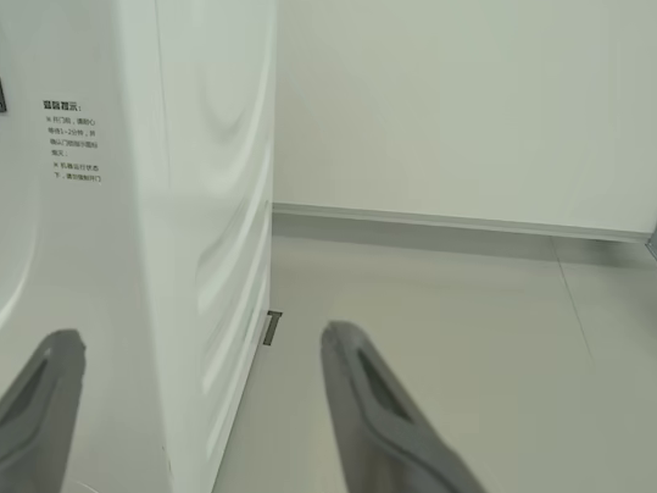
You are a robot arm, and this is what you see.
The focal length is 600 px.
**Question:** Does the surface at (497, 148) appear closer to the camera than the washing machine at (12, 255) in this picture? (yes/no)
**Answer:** No.

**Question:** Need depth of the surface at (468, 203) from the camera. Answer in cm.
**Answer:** ~107.0 cm.

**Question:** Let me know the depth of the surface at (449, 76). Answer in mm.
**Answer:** ~960 mm.

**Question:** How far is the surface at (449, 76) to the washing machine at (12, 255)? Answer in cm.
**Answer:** ~74.3 cm.

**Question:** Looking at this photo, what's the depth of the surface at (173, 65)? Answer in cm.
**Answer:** ~36.0 cm.

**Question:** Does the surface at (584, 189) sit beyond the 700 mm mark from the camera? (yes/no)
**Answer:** Yes.

